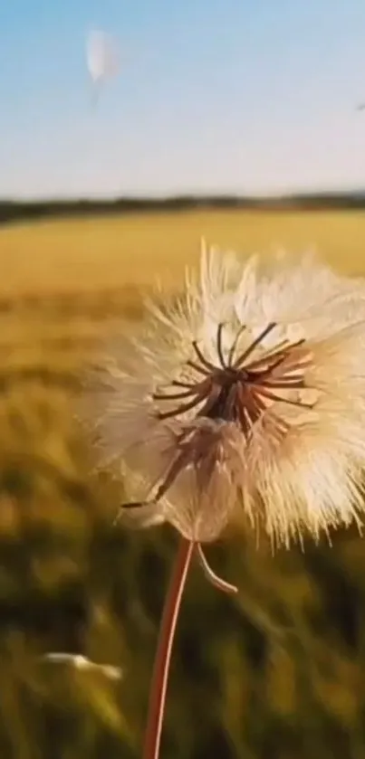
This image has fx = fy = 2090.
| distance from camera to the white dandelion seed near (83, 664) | 34.1 centimeters |
